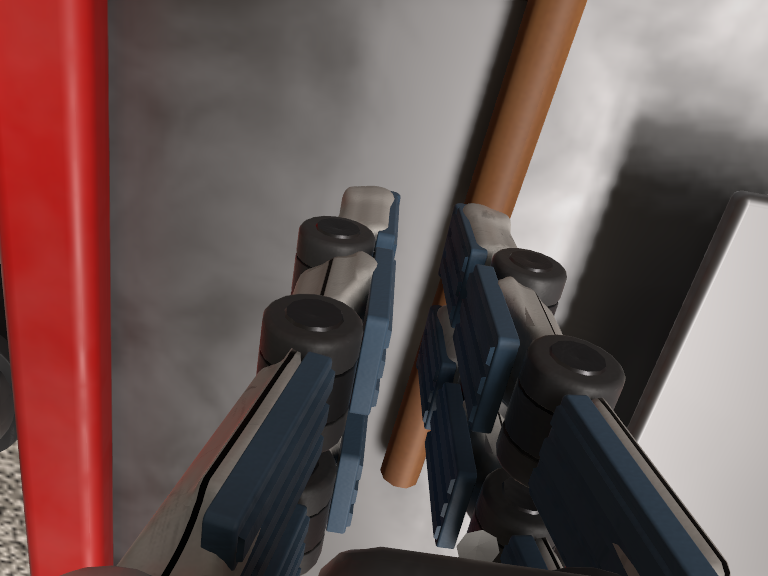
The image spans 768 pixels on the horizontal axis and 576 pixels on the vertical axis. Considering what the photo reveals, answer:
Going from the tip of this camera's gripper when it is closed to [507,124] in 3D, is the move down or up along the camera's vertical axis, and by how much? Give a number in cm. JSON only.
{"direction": "up", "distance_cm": 6.2}

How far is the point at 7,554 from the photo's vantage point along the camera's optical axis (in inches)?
62.05

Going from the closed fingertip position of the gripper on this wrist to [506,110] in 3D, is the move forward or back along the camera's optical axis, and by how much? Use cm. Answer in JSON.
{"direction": "forward", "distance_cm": 6.6}

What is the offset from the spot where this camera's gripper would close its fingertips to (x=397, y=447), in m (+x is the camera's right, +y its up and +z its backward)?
(0.000, -0.061, -0.132)

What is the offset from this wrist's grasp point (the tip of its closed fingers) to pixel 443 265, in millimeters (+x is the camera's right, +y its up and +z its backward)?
(8, 13, -7)

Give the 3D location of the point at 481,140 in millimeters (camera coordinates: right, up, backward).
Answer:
(35, 53, -235)

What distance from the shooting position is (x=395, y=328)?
27.1 cm

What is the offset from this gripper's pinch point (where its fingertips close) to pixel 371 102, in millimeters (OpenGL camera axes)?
(-10, 73, -80)

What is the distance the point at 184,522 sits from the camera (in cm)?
6.5

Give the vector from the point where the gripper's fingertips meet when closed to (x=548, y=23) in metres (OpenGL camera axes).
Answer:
(0.044, 0.089, -0.051)

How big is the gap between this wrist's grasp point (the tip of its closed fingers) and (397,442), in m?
0.144

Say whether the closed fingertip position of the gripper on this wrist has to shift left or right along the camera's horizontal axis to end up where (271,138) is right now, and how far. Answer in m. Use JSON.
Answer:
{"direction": "left", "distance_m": 0.046}

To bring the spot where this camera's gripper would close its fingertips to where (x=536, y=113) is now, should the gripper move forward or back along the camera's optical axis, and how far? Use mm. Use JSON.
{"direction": "forward", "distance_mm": 64}

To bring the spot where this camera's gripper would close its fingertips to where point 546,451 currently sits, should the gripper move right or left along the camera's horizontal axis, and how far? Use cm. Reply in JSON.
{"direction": "right", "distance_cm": 1.7}

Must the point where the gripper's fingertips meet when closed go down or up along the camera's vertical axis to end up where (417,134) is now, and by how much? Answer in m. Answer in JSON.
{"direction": "up", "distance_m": 0.063}

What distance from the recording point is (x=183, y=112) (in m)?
0.232

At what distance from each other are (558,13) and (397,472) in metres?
0.191

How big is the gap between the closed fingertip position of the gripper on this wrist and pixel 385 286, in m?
0.040
